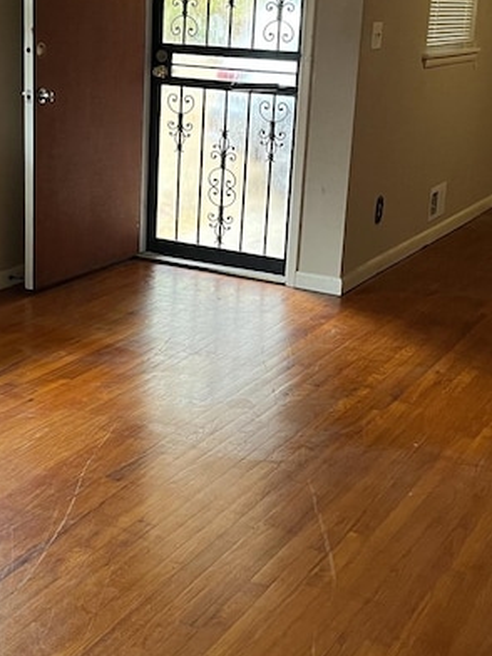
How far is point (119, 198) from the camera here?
5.29 meters

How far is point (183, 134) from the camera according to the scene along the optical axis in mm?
5380

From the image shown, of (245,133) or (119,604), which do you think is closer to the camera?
(119,604)

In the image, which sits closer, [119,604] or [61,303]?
[119,604]

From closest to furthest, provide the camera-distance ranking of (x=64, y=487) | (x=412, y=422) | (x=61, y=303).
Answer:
(x=64, y=487), (x=412, y=422), (x=61, y=303)

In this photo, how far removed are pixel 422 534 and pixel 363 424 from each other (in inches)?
29.5

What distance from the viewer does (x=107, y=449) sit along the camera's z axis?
3.31m

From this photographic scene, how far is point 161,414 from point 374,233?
7.19 ft

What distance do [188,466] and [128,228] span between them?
2.43m

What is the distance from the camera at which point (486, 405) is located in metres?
3.90

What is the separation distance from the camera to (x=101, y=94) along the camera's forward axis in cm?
496

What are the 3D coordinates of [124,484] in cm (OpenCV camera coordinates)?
(-36, 47, 309)

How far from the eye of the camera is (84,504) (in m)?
2.95

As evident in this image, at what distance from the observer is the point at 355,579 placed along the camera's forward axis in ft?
8.85

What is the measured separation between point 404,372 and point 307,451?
908 mm

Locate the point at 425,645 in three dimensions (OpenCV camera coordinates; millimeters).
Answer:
(410, 727, 2457)

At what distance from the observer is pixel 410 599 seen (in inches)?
103

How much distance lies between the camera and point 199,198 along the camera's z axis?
544 cm

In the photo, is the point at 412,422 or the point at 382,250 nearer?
the point at 412,422

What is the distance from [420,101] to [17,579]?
3.94 metres

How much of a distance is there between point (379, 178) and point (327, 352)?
4.47 feet

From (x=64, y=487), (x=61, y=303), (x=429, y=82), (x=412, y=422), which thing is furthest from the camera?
(x=429, y=82)

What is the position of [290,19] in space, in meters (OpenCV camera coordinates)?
(0.21, -1.50, 4.92)
